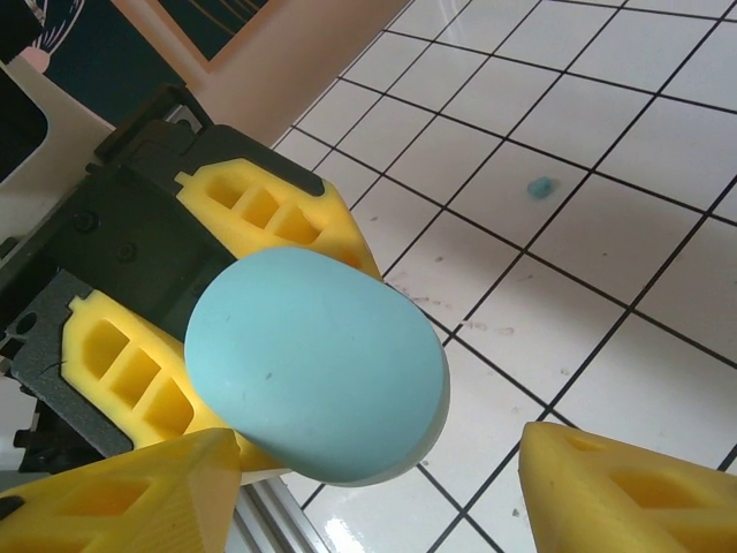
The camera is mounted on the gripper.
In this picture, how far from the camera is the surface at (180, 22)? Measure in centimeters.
That's 57.9cm.
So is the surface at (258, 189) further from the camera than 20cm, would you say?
No.
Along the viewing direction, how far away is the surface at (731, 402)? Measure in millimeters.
295mm.
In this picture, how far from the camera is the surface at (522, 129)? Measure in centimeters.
47.5cm or so.
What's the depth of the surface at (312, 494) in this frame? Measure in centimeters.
38.9cm, roughly.
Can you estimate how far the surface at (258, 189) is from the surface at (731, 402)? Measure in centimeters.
roughly 33.7cm
